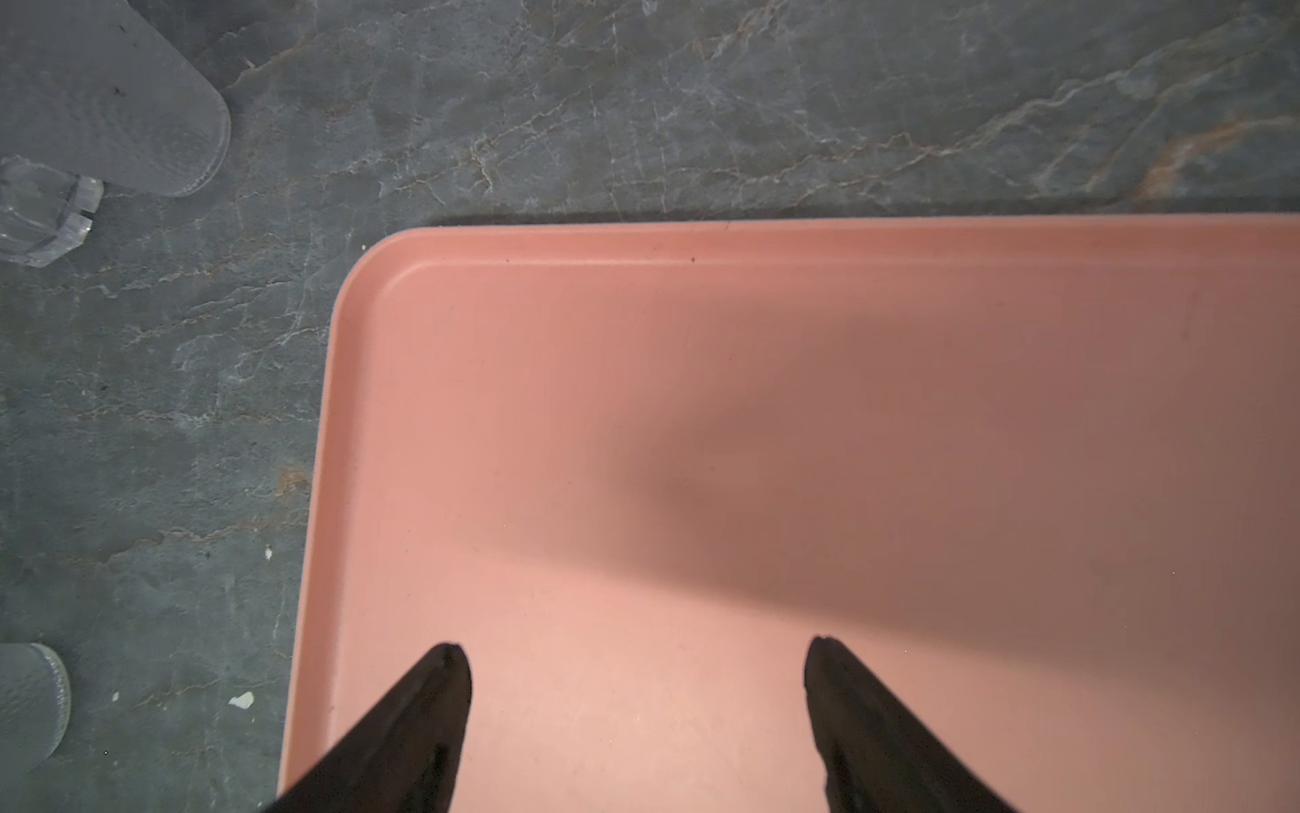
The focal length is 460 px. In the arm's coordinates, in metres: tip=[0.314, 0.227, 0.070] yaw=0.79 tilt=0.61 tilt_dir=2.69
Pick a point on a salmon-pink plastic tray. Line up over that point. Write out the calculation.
Salmon-pink plastic tray: pixel (679, 447)
Spot straight below the gripper: (669, 586)
Error right in the image: about 0.004 m
Error up in the image: about 0.043 m
Image right, in the arm's axes = (cos(yaw), sin(yaw)) = (cos(0.79), sin(0.79)) = (0.704, 0.710)
Image up, in the arm's axes = (-sin(yaw), cos(yaw)) = (-0.710, 0.704)
Move = error right * image right + error up * image up = 0.004 * (0.704, 0.710) + 0.043 * (-0.710, 0.704) = (-0.028, 0.033) m
Target = tip + move = (0.314, 0.227) + (-0.028, 0.033) = (0.286, 0.260) m
Length of the move = sqrt((-0.028)^2 + 0.033^2) = 0.043 m
Lined up already (within 0.02 m)? 0.043 >= 0.02, so no
